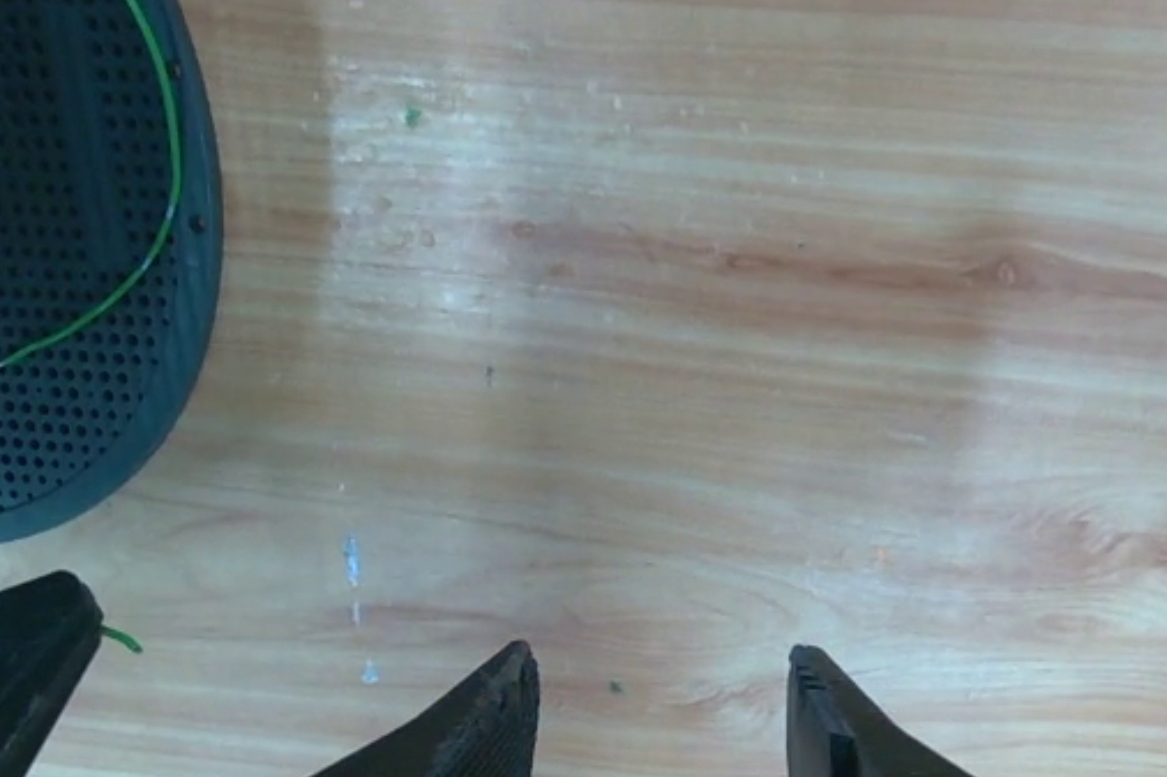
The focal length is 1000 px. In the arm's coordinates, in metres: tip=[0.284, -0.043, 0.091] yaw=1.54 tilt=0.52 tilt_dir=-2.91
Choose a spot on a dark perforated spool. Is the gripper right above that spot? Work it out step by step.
Dark perforated spool: at (51, 77)
Where the gripper would land: (731, 499)
Error right in the picture ≈ -0.144 m
Error up in the picture ≈ 0.087 m
Picture right, in the arm's axes = (cos(yaw), sin(yaw)) = (cos(1.54), sin(1.54)) = (0.031, 1.000)
Picture up, in the arm's axes = (-sin(yaw), cos(yaw)) = (-1.000, 0.031)
Move = error right × picture right + error up × picture up = -0.144 × (0.031, 1.000) + 0.087 × (-1.000, 0.031) = (-0.091, -0.141) m
New position = tip + move = (0.284, -0.043) + (-0.091, -0.141) = (0.193, -0.184) m
Distance to move = √((-0.091)² + (-0.141)²) = 0.168 m
Lined up (within 0.02 m)? 0.168 ≥ 0.02, so no
